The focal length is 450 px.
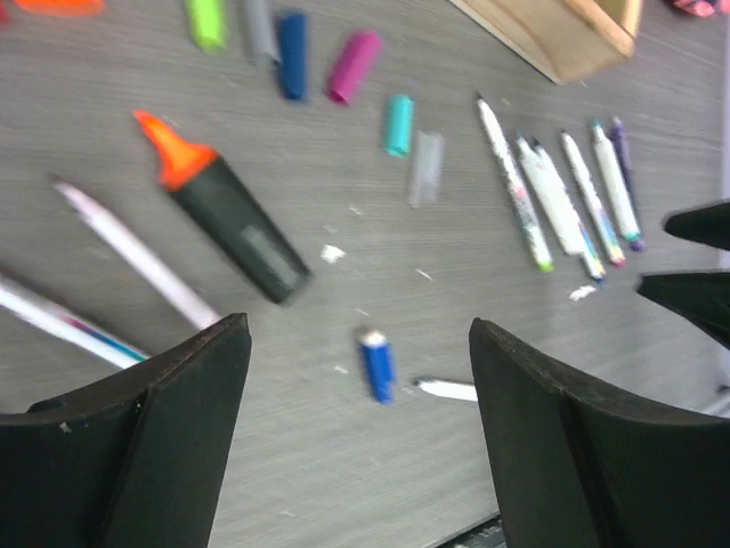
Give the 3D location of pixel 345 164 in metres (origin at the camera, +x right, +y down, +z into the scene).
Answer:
(-0.011, -0.059, 0.238)

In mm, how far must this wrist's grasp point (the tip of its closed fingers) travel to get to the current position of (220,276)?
87

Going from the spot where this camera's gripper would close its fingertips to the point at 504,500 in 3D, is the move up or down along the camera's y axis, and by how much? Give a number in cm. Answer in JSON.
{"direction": "down", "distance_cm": 4.0}

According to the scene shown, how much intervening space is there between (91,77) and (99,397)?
0.495ft

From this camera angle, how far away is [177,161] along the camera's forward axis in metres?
0.18

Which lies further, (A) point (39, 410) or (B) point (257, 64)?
(B) point (257, 64)

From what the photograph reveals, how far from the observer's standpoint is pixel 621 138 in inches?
14.71

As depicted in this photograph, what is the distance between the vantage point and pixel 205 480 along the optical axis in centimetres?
10.8

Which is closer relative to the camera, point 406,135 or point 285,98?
point 285,98

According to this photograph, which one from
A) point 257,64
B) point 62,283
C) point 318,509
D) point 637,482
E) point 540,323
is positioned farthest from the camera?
point 540,323

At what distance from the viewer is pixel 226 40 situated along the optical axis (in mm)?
201

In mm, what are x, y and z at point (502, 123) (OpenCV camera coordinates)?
(93, -103, 303)

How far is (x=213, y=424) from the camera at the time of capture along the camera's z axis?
11.4 centimetres

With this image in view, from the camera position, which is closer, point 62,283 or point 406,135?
point 62,283

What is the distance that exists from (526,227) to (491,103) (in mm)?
87

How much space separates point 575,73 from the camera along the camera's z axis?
313mm

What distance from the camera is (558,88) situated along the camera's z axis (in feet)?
1.10

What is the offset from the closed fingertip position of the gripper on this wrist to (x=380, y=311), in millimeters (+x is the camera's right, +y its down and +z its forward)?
(11, 3, 105)

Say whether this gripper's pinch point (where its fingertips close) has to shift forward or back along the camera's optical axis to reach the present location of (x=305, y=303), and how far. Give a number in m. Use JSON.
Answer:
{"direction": "forward", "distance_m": 0.080}

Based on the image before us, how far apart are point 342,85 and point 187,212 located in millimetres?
101

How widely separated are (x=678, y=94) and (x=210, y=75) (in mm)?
458

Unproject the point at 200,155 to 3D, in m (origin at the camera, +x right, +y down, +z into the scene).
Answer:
(-0.069, -0.050, 0.185)

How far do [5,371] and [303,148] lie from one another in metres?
0.15

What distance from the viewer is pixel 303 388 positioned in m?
0.23

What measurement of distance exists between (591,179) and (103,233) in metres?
0.35

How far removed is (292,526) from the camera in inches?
9.10

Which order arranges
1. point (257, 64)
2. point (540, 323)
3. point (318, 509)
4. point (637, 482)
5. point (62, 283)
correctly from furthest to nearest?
point (540, 323), point (318, 509), point (257, 64), point (62, 283), point (637, 482)
